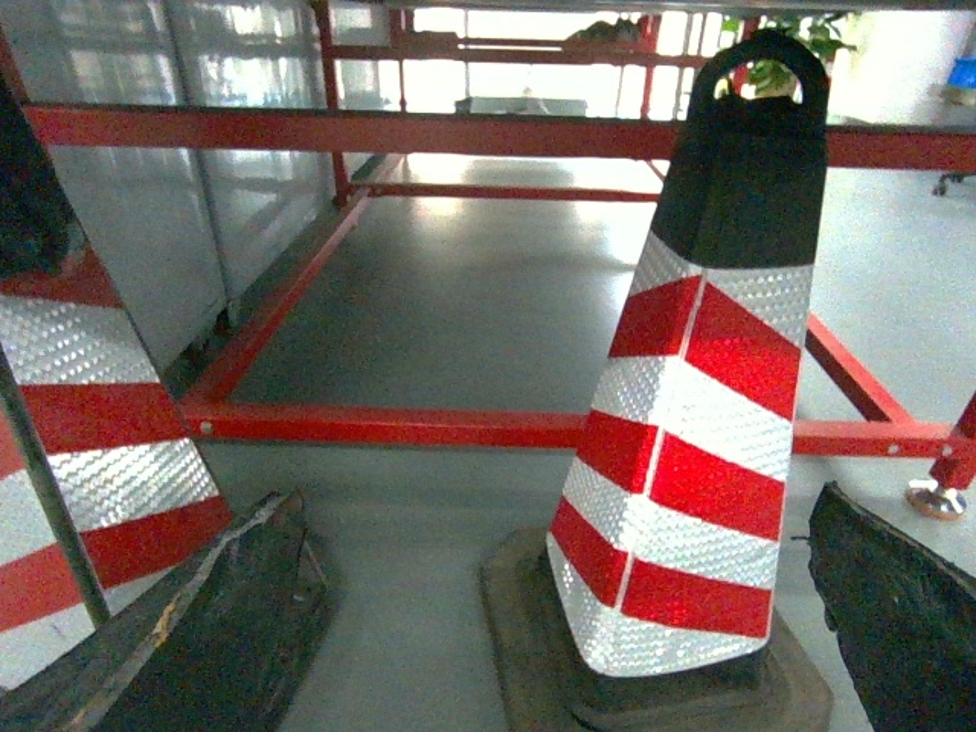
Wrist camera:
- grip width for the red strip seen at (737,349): 6 centimetres.
